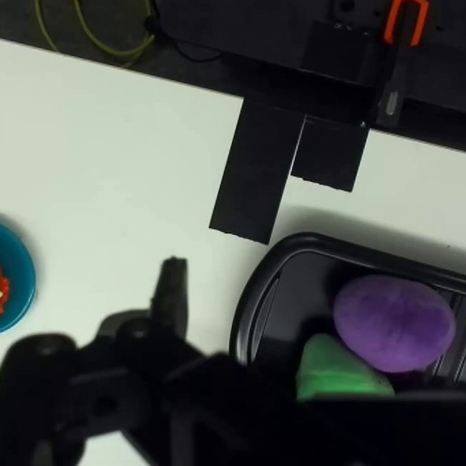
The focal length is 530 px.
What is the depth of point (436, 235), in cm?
41.4
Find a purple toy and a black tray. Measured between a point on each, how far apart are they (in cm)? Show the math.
Purple toy: pixel (393, 314), depth: about 36.1 cm
Black tray: pixel (311, 263), depth: about 41.8 cm
Gap across the image: about 5.6 cm
Depth gap = 41.8 - 36.1 = 5.7 cm
Distance = sqrt(gap across the image^2 + depth gap^2) = sqrt(5.6^2 + 5.7^2) = 8.0 cm
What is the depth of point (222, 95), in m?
0.42
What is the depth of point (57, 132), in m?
0.43
